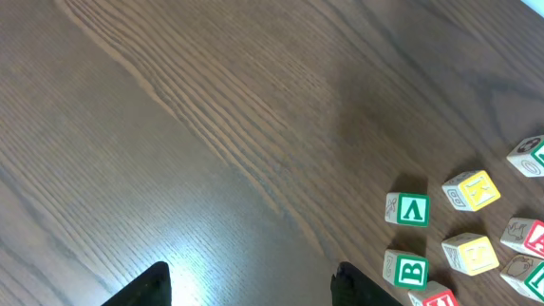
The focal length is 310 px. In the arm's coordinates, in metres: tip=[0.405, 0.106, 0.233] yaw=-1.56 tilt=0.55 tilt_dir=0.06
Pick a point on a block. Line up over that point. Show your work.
Block: at (405, 265)
Going straight down, the gripper lands at: (255, 224)
Gap right in the picture ≈ 0.144 m
Gap up in the picture ≈ -0.036 m
Picture right, in the arm's axes = (cos(yaw), sin(yaw)) = (cos(-1.56), sin(-1.56)) = (0.011, -1.000)
Picture up, in the arm's axes = (-sin(yaw), cos(yaw)) = (1.000, 0.011)
Move = gap right × picture right + gap up × picture up = 0.144 × (0.011, -1.000) + (-0.036) × (1.000, 0.011) = (-0.034, -0.144) m
Target = tip + move = (0.405, 0.106) + (-0.034, -0.144) = (0.371, -0.038) m
Length of the move = √((-0.034)² + (-0.144)²) = 0.148 m
Lined up before the move (within 0.02 m)? 0.148 ≥ 0.02, so no
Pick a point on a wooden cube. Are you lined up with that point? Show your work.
Wooden cube: at (526, 237)
Going straight down, the gripper lands at: (255, 224)
Gap right in the picture ≈ 0.256 m
Gap up in the picture ≈ -0.008 m
Picture right, in the arm's axes = (cos(yaw), sin(yaw)) = (cos(-1.56), sin(-1.56)) = (0.011, -1.000)
Picture up, in the arm's axes = (-sin(yaw), cos(yaw)) = (1.000, 0.011)
Move = gap right × picture right + gap up × picture up = 0.256 × (0.011, -1.000) + (-0.008) × (1.000, 0.011) = (-0.005, -0.256) m
Target = tip + move = (0.405, 0.106) + (-0.005, -0.256) = (0.400, -0.150) m
Length of the move = √((-0.005)² + (-0.256)²) = 0.256 m
Lined up (within 0.02 m)? 0.256 ≥ 0.02, so no
